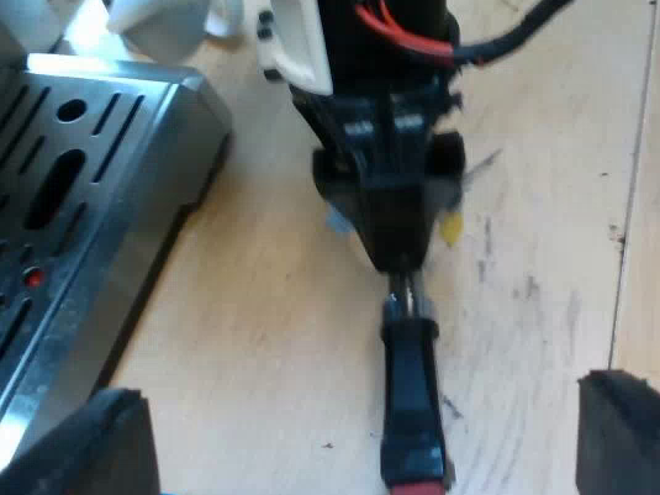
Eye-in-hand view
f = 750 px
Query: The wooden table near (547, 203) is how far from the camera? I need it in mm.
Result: 420mm
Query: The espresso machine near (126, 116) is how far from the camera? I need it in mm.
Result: 434mm
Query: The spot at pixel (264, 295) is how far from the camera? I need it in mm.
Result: 415mm
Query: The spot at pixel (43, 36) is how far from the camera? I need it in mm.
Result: 565mm
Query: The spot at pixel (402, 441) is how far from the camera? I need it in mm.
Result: 308mm
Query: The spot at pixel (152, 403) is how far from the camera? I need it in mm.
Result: 388mm
